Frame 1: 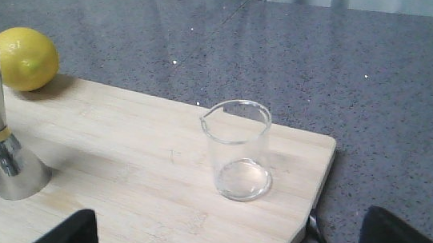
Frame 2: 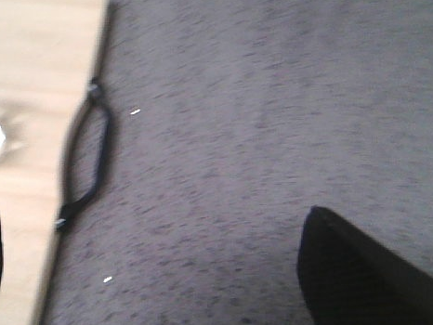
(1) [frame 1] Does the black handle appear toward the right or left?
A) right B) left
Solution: A) right
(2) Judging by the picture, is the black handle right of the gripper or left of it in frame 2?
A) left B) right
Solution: A) left
